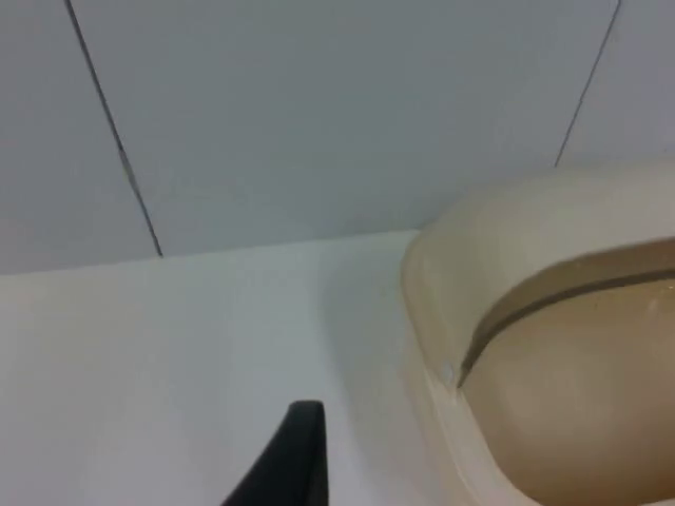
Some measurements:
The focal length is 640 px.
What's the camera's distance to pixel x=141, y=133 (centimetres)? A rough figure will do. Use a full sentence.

The estimated depth of pixel x=141, y=133 from the camera is 52 centimetres.

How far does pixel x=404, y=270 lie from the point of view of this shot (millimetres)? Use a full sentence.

From where the picture was taken, pixel x=404, y=270 is about 499 millimetres away.

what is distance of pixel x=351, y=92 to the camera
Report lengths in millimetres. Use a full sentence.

Measured from the camera, pixel x=351, y=92 is 528 millimetres away.

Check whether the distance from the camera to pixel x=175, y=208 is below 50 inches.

yes

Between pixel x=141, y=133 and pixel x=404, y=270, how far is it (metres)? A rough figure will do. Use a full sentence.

The Euclidean distance from pixel x=404, y=270 to pixel x=141, y=133 measures 0.24 metres.

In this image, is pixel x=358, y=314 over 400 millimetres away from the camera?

yes

